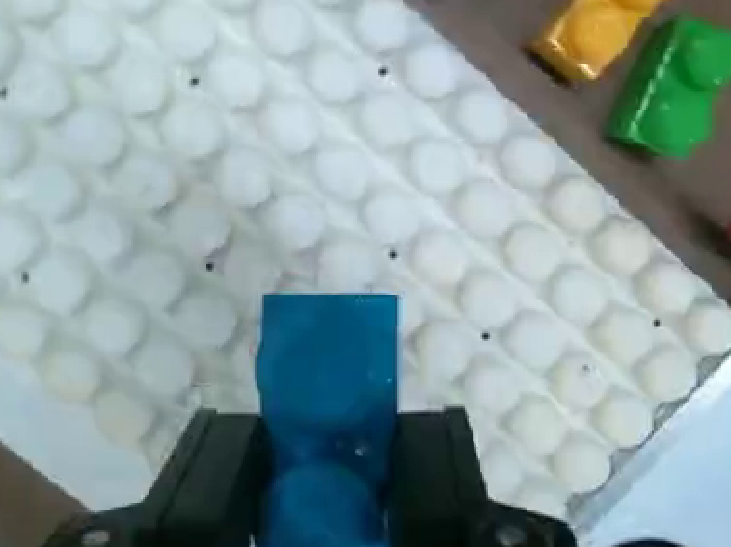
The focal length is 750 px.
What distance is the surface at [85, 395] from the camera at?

36.5 centimeters

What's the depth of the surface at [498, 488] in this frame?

38.1 centimeters

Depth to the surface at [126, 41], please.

33.4 centimeters

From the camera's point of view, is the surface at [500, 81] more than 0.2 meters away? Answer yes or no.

Yes

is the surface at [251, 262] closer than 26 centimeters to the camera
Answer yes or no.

No

